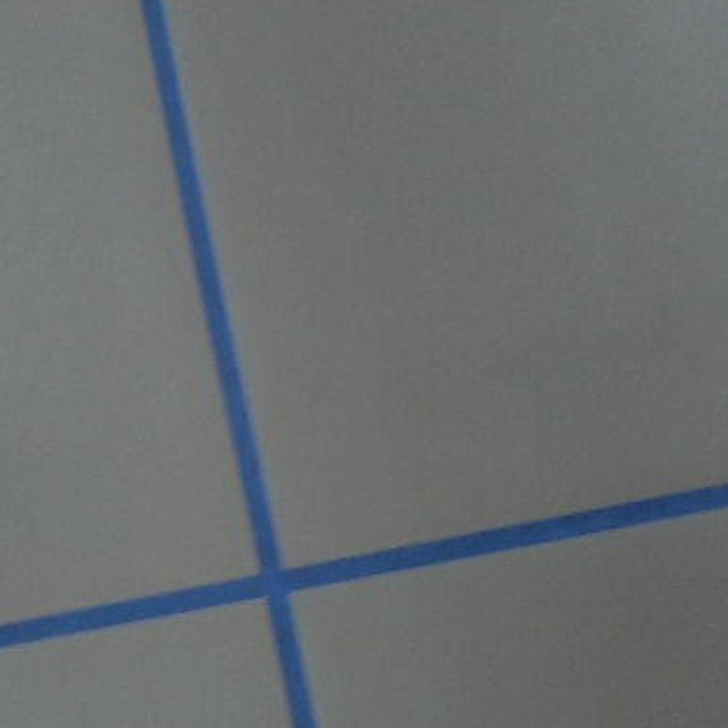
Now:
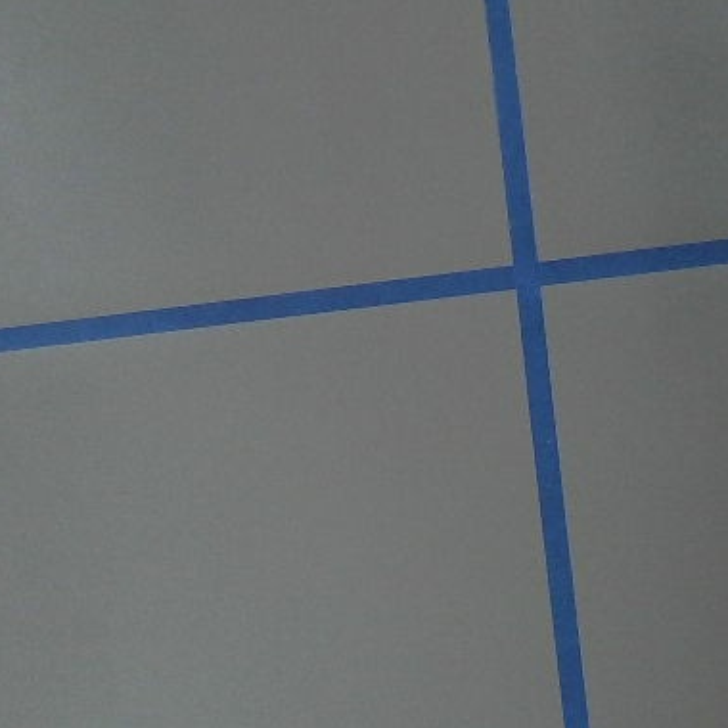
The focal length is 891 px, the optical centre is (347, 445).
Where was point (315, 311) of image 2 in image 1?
[72, 634]
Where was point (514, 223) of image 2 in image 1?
[256, 535]
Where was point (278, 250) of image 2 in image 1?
[34, 576]
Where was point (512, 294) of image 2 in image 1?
[259, 602]
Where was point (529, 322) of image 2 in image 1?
[278, 631]
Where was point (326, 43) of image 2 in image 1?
[70, 375]
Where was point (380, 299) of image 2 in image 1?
[133, 618]
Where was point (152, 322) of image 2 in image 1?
out of view
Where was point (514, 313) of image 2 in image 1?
[263, 623]
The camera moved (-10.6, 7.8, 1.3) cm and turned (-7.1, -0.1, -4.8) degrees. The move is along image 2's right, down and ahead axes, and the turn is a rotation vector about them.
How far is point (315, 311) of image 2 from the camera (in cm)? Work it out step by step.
In image 1: (72, 634)
Lens distortion: small
With the camera's turn undone = (72, 634) rotated by (7.1, 0.1, 4.8) degrees = (68, 498)
Parallax in x = 68 − 315 = -247 px
Pixels from centre = 68 − 347 = -279 px
Depth = (focal length × move right − pixels from centre × move ahead) / parallax = (891 × (-10.6) − (-279) × 1.3) / (-247) = (-9444.6 − (-362.7)) / (-247) = -9081.9 / (-247) = 36.8 cm
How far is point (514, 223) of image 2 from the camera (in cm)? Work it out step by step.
In image 1: (256, 535)
Lens distortion: small
With the camera's turn undone = (256, 535) rotated by (7.1, 0.1, 4.8) degrees = (255, 417)
Parallax in x = 255 − 514 = -259 px
Pixels from centre = 255 − 347 = -92 px
Depth = (focal length × move right − pixels from centre × move ahead) / parallax = (891 × (-10.6) − (-92) × 1.3) / (-259) = (-9444.6 − (-119.6)) / (-259) = -9325 / (-259) = 36.0 cm
